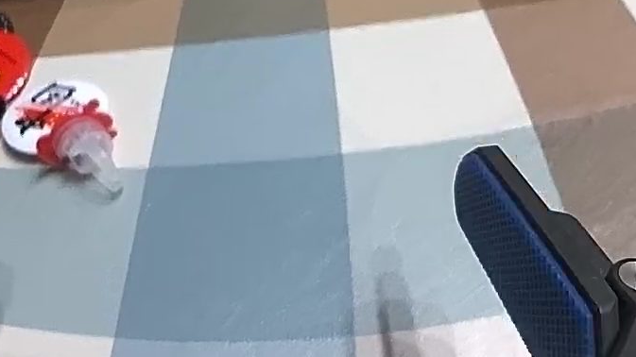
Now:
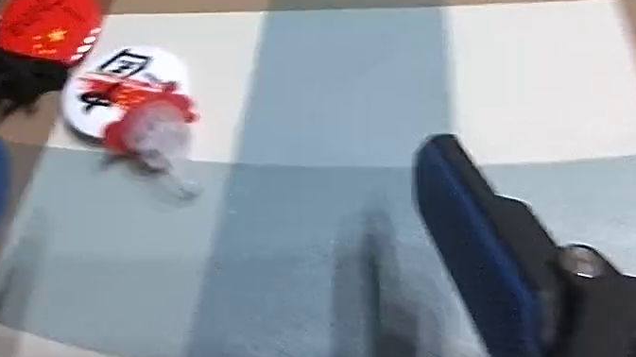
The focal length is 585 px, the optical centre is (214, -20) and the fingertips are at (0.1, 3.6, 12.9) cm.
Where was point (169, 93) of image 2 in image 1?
[93, 111]
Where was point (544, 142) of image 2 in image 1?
[425, 128]
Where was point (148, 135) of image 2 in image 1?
[76, 143]
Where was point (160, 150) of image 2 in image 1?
[87, 154]
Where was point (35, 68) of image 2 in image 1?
out of view
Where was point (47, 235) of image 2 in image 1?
out of view
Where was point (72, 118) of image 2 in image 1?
[9, 140]
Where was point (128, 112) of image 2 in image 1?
[57, 128]
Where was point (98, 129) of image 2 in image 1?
[33, 145]
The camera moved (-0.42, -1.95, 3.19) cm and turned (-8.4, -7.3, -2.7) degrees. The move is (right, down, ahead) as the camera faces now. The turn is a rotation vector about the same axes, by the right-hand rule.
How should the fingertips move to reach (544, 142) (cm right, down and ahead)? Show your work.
Match in image 1: (425, 128)
Lens distortion: too large to triangulate
Estimated depth ≈ 14.1 cm
Right of the camera ≈ 9.3 cm
Down from the camera ≈ 4.6 cm
From the fingertips = (right, down, depth) - fingertips = (9.3, 4.6, 14.1) - (0.1, 3.6, 12.9) = (9.2, 1.0, 1.2) cm
Would closing now pinch that exact spot? no
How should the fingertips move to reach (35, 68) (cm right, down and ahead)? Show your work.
Match in image 1: out of view, so can't triangulate
Estimated depth ≈ 19.9 cm
Right of the camera ≈ -6.4 cm
Down from the camera ≈ 3.1 cm
From the fingertips = (right, down, depth) - fingertips = (-6.4, 3.1, 19.9) - (0.1, 3.6, 12.9) = (-6.5, -0.5, 7.0) cm
Would closing now pinch that exact spot? no
